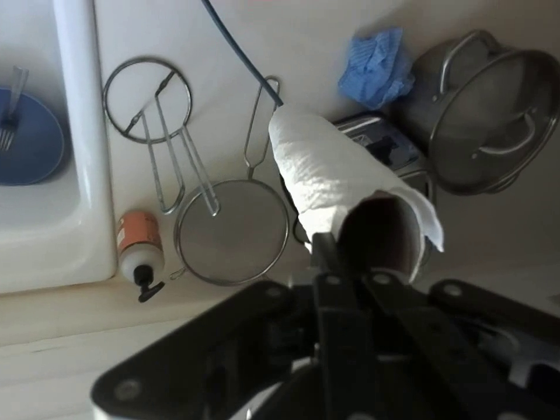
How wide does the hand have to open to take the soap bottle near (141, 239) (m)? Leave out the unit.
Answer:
0.064
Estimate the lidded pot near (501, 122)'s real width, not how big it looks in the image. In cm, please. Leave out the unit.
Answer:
24.6
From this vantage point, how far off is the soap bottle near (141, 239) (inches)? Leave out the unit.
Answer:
25.7
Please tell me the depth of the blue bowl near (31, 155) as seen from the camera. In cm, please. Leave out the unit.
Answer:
75.0
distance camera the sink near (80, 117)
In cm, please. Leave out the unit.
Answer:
58.9
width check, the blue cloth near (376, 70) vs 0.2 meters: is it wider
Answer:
No.
